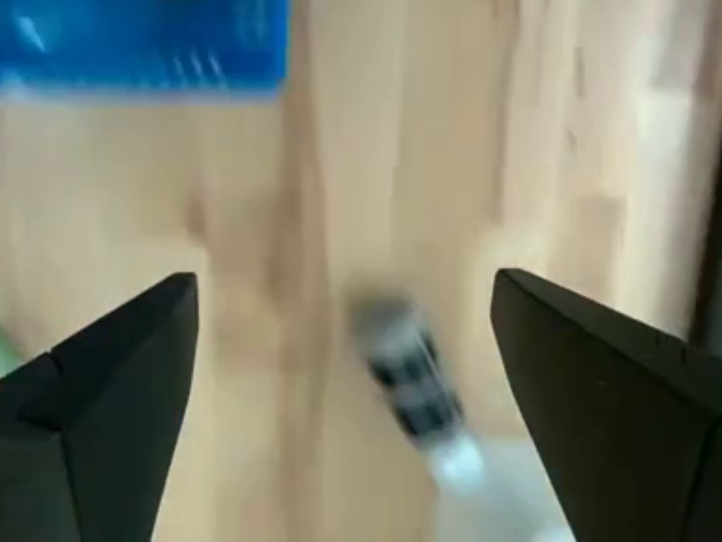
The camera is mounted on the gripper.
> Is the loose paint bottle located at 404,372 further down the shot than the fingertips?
Yes.
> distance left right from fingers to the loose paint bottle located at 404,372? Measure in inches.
Probably 1.3 in right.
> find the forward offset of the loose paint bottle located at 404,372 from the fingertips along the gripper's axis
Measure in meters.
About 0.140 m, forward only.
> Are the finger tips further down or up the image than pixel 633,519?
In the image, the finger tips appear further up.
